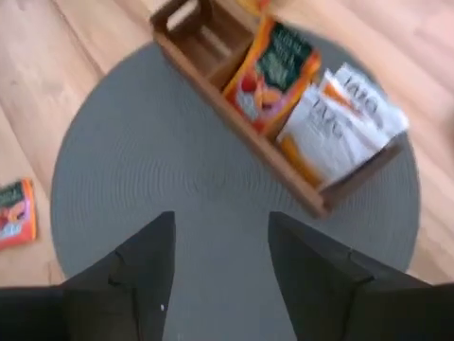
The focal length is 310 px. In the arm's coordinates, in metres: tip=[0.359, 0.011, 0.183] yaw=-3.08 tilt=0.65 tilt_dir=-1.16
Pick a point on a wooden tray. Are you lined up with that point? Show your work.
Wooden tray: at (203, 39)
Spot straight below the gripper: (260, 240)
Error right in the picture: about -0.050 m
Error up in the picture: about 0.219 m
Picture right, in the arm's axes = (cos(yaw), sin(yaw)) = (cos(-3.08), sin(-3.08)) = (-0.998, -0.062)
Picture up, in the arm's axes = (-sin(yaw), cos(yaw)) = (0.062, -0.998)
Move = error right * picture right + error up * picture up = -0.050 * (-0.998, -0.062) + 0.219 * (0.062, -0.998) = (0.063, -0.215) m
Goal = tip + move = (0.359, 0.011) + (0.063, -0.215) = (0.422, -0.204) m
Length of the move = sqrt(0.063^2 + (-0.215)^2) = 0.224 m
Lined up (within 0.02 m)? 0.224 >= 0.02, so no
